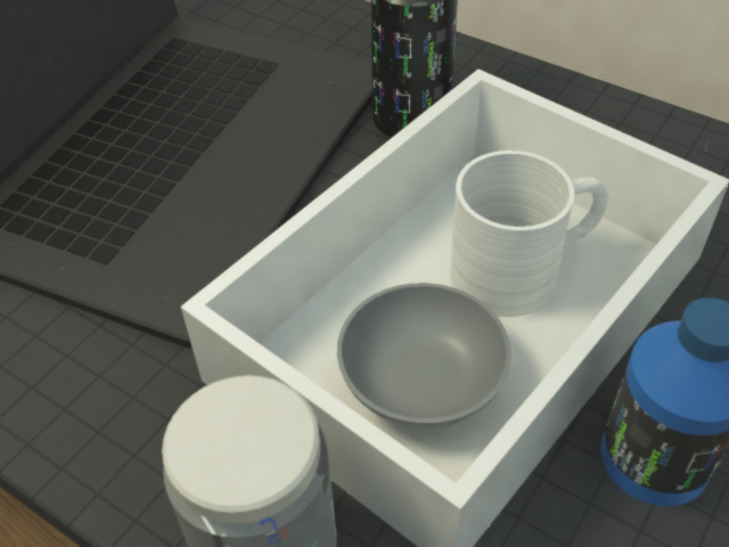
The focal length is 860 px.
Euclidean distance the mug seen at 516,253 to the laptop seen at 103,144 (cm): 36.0
range to the jar seen at 248,467 (cm): 38.3
camera-to-laptop seen at 103,144 distance (cm): 70.0
the bottle seen at 680,403 distance from lens (cm): 42.7
which nearer the spot at 240,421 vs the spot at 655,268: spot at 240,421
camera range to the mug seen at 516,253 (cm): 53.7
measured distance the jar seen at 248,467 to the bottle seen at 680,403 (cm): 21.4
